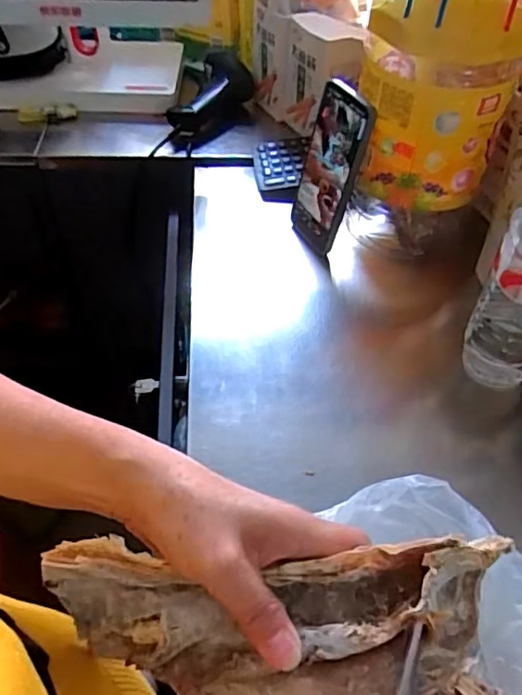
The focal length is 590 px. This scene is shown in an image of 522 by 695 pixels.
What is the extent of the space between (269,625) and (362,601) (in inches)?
2.06

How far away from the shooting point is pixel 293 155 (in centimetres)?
73.3

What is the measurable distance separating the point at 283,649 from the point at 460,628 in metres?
0.095

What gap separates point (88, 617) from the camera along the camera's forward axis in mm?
297

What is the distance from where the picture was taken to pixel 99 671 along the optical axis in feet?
0.973

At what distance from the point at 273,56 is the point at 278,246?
0.327m

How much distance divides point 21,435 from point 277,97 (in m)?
0.623

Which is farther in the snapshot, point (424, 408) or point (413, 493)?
point (424, 408)

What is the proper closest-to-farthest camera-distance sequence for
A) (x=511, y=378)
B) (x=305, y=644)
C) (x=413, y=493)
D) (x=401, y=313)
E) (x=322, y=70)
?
(x=305, y=644) < (x=413, y=493) < (x=511, y=378) < (x=322, y=70) < (x=401, y=313)

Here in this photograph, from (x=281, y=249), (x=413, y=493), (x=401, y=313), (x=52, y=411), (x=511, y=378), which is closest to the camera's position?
(x=52, y=411)

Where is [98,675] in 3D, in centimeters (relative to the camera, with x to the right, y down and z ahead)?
(-8.0, 16.2, 29.5)

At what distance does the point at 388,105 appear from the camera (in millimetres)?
527

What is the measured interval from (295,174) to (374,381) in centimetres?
30.8

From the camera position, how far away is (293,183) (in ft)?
2.297

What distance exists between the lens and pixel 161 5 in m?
0.697

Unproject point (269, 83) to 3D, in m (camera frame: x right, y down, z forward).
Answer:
(0.011, -0.341, 0.773)

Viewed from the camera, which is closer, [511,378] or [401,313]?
[511,378]

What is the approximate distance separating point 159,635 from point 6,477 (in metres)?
0.109

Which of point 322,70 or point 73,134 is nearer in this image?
point 322,70

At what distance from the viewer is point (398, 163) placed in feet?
1.802

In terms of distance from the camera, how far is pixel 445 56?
491 mm

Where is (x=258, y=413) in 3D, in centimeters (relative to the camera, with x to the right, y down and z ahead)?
(-0.4, 10.1, 89.8)

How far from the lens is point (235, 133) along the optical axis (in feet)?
2.535
